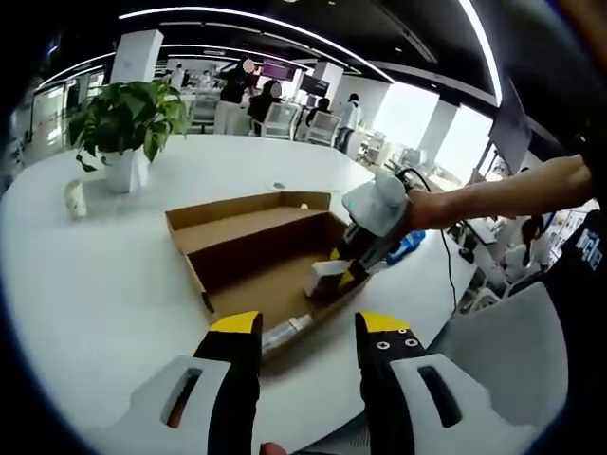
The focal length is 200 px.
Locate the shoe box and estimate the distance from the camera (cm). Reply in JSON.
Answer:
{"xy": [261, 251], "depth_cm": 32.7}

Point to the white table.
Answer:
[85,276]

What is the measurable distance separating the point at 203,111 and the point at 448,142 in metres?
5.182

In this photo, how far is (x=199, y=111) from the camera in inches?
91.81

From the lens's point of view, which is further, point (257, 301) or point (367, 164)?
point (367, 164)

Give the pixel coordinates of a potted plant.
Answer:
(123, 123)

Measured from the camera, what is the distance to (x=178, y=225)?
1.063ft

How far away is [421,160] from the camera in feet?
12.516

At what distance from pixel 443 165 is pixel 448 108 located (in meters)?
1.576

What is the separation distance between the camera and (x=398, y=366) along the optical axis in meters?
0.055

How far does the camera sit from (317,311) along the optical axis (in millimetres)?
311

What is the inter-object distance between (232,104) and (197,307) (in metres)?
2.866

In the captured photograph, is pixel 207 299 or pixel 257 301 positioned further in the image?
pixel 257 301

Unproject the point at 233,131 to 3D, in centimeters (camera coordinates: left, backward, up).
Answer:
(114.5, -258.9, 140.4)

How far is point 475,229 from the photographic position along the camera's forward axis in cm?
72.3

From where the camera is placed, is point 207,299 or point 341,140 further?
point 341,140

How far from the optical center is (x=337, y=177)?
858 millimetres

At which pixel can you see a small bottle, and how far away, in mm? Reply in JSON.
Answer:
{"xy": [285, 331], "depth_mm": 241}

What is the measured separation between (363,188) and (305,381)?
0.897ft

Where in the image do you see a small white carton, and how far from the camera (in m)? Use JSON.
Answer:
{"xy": [323, 278], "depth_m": 0.300}

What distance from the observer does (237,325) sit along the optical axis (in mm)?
90

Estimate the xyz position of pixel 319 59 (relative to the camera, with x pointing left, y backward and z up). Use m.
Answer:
(-0.288, -5.148, 5.750)
